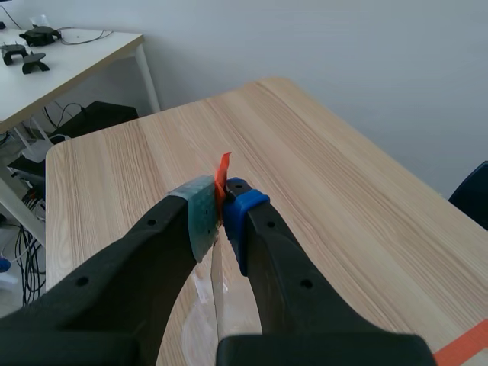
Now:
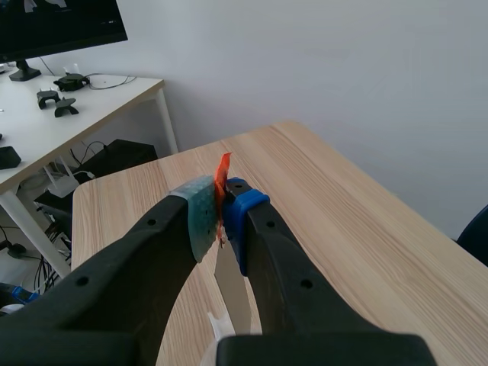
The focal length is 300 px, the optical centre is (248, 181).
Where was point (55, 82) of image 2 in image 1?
[21, 36]
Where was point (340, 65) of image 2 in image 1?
[333, 17]
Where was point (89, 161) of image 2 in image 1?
[66, 124]
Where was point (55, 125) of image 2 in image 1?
[24, 83]
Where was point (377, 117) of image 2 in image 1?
[371, 76]
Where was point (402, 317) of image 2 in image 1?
[393, 276]
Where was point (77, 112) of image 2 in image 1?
[48, 68]
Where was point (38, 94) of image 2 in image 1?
[2, 48]
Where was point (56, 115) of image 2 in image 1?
[25, 72]
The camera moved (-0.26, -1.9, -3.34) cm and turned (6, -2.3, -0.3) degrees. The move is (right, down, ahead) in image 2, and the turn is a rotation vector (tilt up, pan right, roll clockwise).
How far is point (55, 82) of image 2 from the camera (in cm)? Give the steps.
Same point in image 1: (21, 36)
Lens distortion: too large to triangulate
Depth by eye ≈ 118.8 cm
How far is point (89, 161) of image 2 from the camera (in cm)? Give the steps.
Same point in image 1: (66, 124)
Lens distortion: small
Without the rotation = (66, 124) rotated by (-6, 2.3, 0.3) degrees = (85, 156)
Parallax in y = 156 - 161 = -5 px, too small to triangulate
Depth by eye ≈ 122.8 cm
